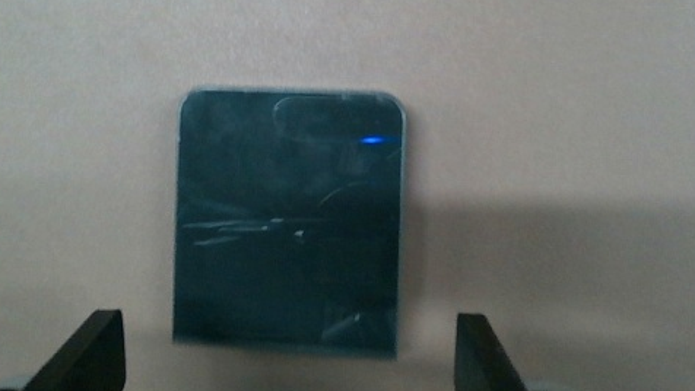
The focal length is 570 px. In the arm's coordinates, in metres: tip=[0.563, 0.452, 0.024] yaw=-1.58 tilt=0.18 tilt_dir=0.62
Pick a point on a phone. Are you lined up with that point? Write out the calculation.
Phone: at (286, 222)
Where the gripper would land: (303, 311)
Offset right in the image ≈ -0.005 m
Offset up in the image ≈ 0.028 m
Image right, in the arm's axes = (cos(yaw), sin(yaw)) = (cos(-1.58), sin(-1.58)) = (-0.009, -1.000)
Image up, in the arm's axes = (-sin(yaw), cos(yaw)) = (1.000, -0.009)
Move = offset right * image right + offset up * image up = -0.005 * (-0.009, -1.000) + 0.028 * (1.000, -0.009) = (0.028, 0.005) m
New position = tip + move = (0.563, 0.452) + (0.028, 0.005) = (0.591, 0.457) m
Length of the move = sqrt(0.028^2 + 0.005^2) = 0.028 m
Lined up (within 0.02 m)? 0.028 >= 0.02, so no
